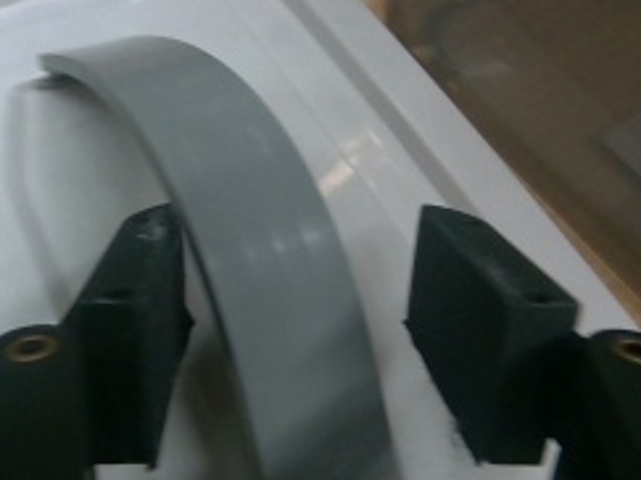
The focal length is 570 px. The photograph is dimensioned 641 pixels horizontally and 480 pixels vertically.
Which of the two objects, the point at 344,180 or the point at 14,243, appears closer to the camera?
the point at 14,243

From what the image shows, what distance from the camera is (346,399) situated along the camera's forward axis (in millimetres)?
94

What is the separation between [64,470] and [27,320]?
0.267ft

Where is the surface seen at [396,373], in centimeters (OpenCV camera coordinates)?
(1.7, 3.0, 13.2)

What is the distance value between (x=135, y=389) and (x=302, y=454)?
1.26 inches

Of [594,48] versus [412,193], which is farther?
[594,48]

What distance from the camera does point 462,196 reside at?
15.8 cm

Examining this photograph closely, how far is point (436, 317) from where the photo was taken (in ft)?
0.306

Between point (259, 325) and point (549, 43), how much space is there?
0.156 m

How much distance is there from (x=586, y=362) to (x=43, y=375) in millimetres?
62

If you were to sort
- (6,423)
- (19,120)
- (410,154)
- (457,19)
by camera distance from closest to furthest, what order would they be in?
(6,423), (19,120), (410,154), (457,19)

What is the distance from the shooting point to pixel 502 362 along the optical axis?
0.076m

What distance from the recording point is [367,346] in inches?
3.77

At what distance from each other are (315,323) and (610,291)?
0.317 ft

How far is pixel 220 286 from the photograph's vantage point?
84 mm

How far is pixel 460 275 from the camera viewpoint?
8.6 centimetres

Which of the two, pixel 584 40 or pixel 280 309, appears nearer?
pixel 280 309

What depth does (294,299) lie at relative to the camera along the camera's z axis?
0.089 meters

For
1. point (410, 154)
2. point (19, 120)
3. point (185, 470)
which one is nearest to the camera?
point (185, 470)

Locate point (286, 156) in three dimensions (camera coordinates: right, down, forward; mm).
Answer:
(-6, -14, 97)

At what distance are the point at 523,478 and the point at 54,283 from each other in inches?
4.32

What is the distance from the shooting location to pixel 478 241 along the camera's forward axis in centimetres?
8.9

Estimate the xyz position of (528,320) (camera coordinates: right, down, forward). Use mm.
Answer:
(25, 10, 74)
